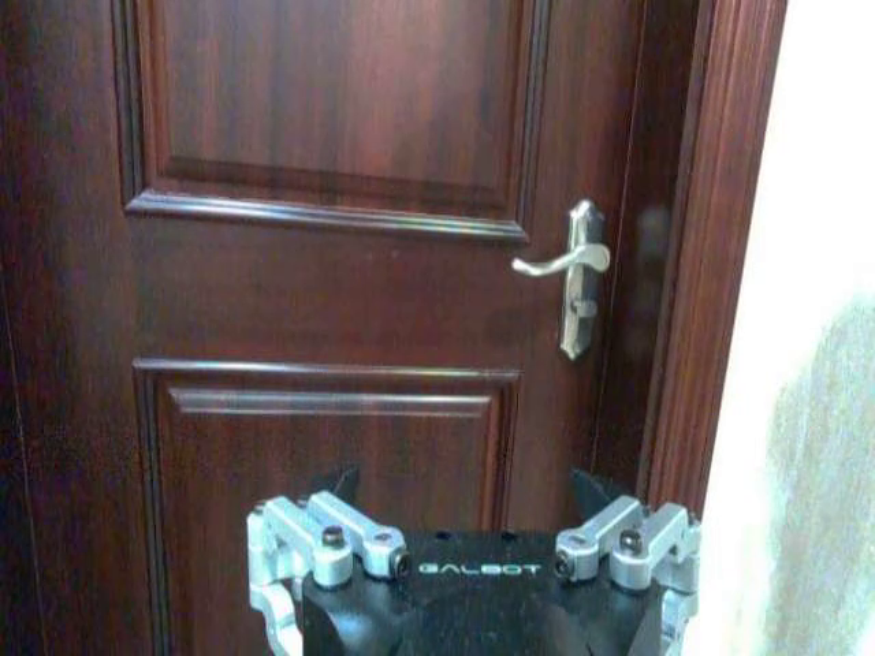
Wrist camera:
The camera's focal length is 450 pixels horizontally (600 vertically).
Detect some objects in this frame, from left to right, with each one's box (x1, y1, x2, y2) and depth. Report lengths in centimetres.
1. brown wooden door: [3, 0, 645, 653], 51.5 cm
2. silver door handle: [511, 200, 611, 359], 52.6 cm

